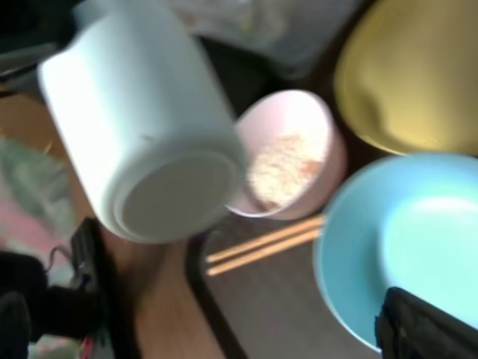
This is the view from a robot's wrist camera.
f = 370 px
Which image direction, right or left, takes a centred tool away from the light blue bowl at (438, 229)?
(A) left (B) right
A
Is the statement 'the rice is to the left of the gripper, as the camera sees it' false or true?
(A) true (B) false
B
